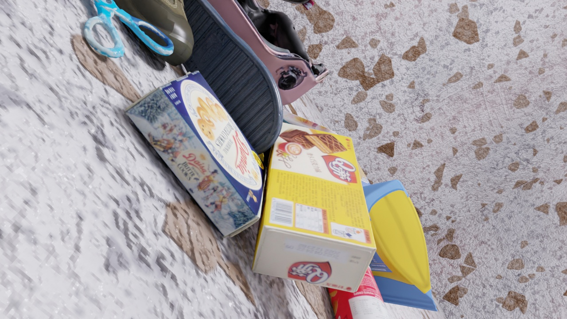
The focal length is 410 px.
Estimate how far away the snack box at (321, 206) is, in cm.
47.7
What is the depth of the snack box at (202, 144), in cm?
41.6
